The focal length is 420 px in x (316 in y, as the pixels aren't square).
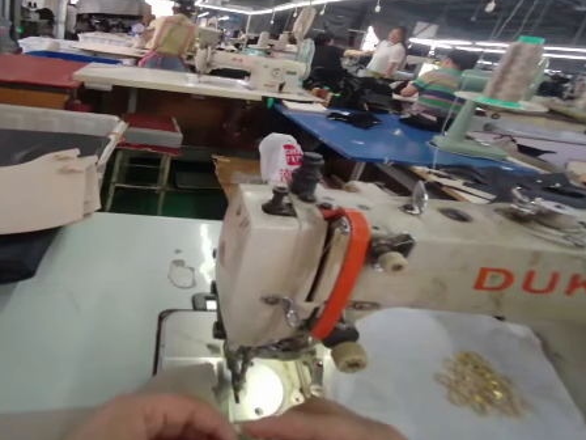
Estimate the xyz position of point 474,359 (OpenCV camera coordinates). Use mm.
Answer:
(170, 167, 486)

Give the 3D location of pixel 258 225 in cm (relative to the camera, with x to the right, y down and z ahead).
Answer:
(-2.0, 0.3, 25.0)

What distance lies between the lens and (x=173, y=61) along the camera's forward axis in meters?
3.002

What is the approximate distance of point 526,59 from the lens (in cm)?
56.6

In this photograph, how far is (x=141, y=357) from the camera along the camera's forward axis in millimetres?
390

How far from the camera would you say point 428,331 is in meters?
0.511

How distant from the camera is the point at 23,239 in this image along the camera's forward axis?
418 mm

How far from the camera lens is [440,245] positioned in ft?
0.920

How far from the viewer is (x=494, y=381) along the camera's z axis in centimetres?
46.3

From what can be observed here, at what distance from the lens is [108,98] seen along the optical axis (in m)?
2.051

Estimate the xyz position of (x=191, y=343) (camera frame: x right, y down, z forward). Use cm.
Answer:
(-9.2, 13.9, 41.7)

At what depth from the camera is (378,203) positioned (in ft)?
0.979
